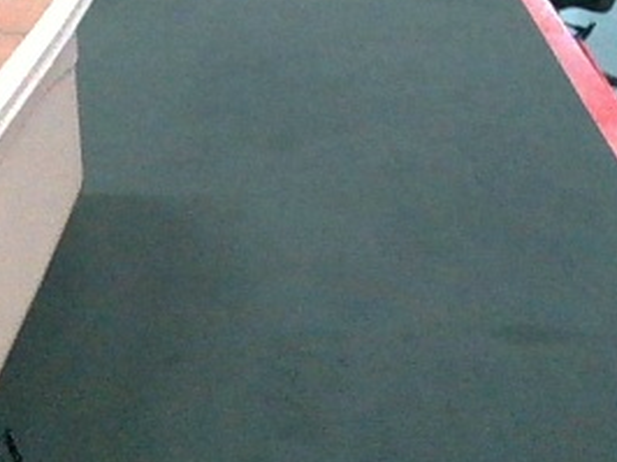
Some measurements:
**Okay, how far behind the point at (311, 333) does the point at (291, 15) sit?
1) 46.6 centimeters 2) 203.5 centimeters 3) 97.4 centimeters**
1

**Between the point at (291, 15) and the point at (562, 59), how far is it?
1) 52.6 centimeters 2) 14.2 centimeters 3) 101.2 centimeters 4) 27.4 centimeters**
4

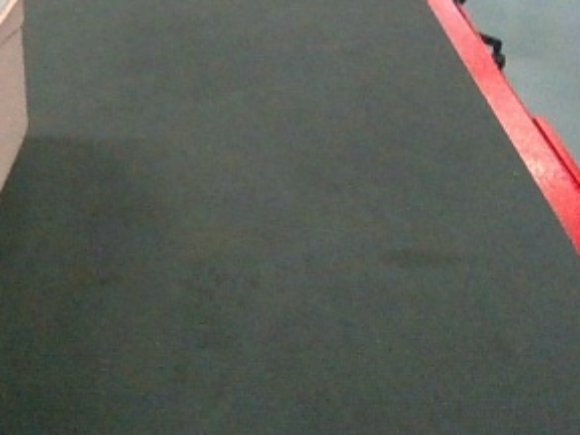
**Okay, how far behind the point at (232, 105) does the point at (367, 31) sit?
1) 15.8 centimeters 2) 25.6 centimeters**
1

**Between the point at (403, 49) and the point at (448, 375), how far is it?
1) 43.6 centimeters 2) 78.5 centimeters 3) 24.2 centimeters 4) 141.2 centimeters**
1

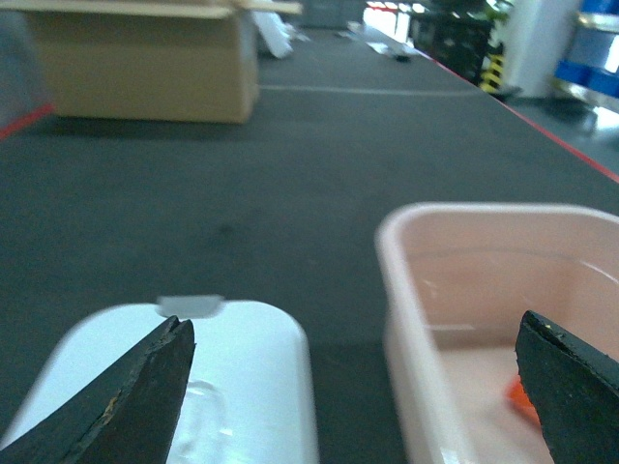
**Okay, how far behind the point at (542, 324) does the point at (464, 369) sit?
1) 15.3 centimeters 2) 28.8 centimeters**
2

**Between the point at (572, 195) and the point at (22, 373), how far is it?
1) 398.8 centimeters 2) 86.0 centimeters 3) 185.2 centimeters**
2

